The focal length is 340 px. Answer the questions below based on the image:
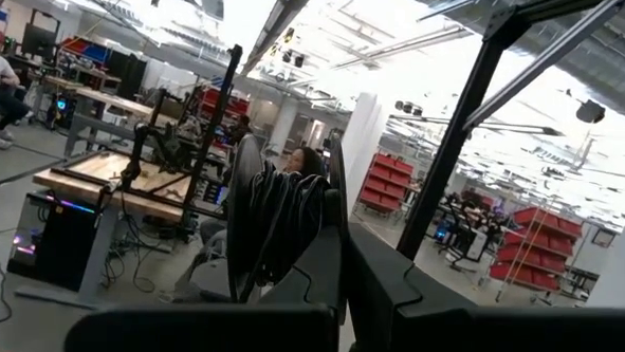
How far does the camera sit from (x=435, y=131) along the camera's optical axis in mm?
5229

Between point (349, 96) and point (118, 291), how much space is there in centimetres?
428.8

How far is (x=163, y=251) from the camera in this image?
2964 millimetres

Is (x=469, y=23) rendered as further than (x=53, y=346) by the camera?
Yes

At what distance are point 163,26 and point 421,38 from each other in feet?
12.216

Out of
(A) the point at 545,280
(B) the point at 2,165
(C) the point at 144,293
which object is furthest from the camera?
(A) the point at 545,280

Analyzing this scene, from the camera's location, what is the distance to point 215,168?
125.36 inches

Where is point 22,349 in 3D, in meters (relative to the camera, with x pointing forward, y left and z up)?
(1.625, 1.399, -0.837)

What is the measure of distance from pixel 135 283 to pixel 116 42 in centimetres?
421.9

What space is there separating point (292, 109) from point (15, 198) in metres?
3.675

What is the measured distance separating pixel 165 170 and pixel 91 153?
1.680 ft

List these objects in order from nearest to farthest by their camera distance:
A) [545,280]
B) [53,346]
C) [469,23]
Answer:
[53,346], [469,23], [545,280]

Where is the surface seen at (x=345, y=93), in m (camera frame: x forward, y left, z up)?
(5.516, -0.524, 1.324)

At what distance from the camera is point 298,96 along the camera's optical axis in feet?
18.183

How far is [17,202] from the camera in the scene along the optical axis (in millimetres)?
2873

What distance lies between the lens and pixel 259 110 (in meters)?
5.563

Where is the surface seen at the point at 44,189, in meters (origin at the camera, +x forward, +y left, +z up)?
(2.057, 1.629, -0.084)

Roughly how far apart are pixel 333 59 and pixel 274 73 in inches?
37.95

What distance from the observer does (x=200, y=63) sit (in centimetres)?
518.2

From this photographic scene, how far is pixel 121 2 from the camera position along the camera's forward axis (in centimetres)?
496.9

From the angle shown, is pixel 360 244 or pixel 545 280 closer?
pixel 360 244

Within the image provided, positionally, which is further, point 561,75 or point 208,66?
point 208,66

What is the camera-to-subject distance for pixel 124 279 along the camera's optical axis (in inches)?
93.93
